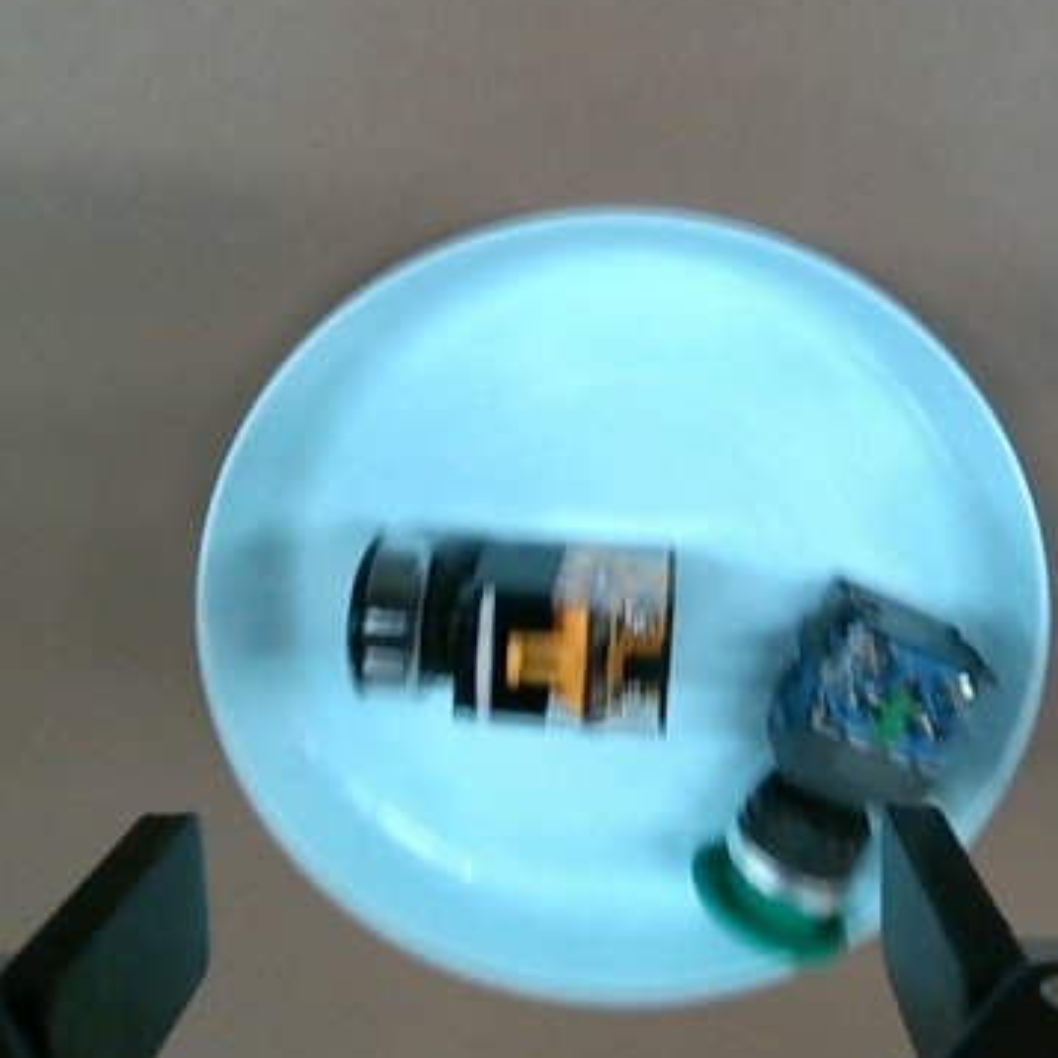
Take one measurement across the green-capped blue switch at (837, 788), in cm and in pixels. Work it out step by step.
Actual size ≈ 8.2 cm
Edge pixels: (766, 946), (917, 611)
Size in the image = √((917 - 766)² + (946 - 611)²) = 367 px
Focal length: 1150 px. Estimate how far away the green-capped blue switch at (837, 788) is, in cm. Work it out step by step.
Depth = focal length × actual size / size in the image = 1150 × 8.2 / 367 = 25.7 cm
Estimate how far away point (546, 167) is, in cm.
24.5
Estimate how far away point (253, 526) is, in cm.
25.4
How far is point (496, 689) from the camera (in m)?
0.232
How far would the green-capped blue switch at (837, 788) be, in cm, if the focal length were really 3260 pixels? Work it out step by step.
Depth = focal length × actual size / size in the image = 3260 × 8.2 / 367 = 72.8 cm
